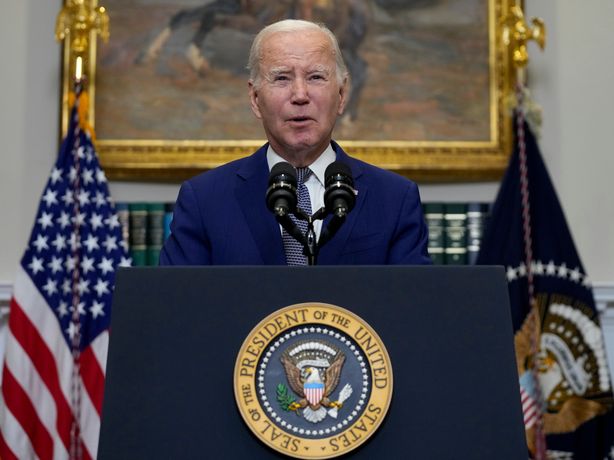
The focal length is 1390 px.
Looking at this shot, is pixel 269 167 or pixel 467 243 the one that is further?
pixel 467 243

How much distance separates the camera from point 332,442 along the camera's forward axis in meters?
2.33

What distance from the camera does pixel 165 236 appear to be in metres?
7.77

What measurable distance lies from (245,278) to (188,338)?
149 mm

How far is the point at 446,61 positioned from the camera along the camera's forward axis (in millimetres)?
8550

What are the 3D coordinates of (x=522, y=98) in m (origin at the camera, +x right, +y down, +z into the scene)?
(1.21, -0.74, 7.83)

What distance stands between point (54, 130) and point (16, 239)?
2.30 ft

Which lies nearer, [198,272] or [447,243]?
[198,272]

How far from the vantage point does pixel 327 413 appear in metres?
2.37

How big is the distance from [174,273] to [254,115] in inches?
241

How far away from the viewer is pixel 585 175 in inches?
331

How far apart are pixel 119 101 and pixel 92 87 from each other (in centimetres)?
18

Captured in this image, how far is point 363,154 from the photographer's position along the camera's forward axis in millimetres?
8303

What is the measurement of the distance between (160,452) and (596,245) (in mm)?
6300

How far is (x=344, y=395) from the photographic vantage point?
2382mm

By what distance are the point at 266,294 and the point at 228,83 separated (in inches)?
237

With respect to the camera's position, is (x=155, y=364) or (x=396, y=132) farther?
(x=396, y=132)

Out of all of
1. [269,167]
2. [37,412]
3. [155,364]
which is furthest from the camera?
[37,412]

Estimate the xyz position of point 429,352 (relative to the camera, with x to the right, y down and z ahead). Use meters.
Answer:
(0.22, 0.22, 2.47)

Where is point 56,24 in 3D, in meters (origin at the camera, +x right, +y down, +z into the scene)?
(-1.48, -1.22, 8.20)

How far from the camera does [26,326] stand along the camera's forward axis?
7.33 meters

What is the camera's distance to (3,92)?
8.23m

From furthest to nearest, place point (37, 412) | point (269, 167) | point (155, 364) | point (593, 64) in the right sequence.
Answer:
1. point (593, 64)
2. point (37, 412)
3. point (269, 167)
4. point (155, 364)
